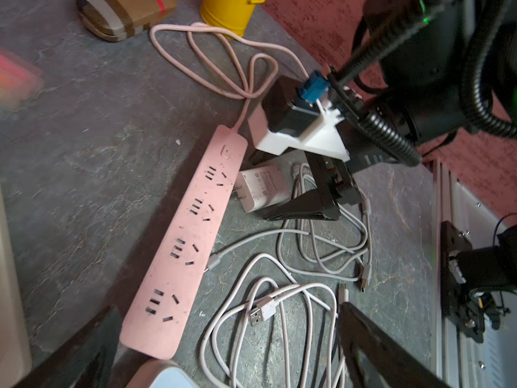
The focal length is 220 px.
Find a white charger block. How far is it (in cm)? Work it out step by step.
Location: (262, 189)
Opposite edges: (237, 194), (284, 179)
Size in the image = √((284 - 237)² + (194 - 179)²) = 49 px
Real size ≈ 6.5 cm
Depth = focal length · real size / size in the image = 220 · 6.5 / 49 = 29.2 cm
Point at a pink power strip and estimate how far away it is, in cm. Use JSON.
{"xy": [157, 315], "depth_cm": 17.0}
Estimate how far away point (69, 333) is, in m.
0.165
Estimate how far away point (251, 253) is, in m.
0.253
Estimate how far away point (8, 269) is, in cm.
15.4
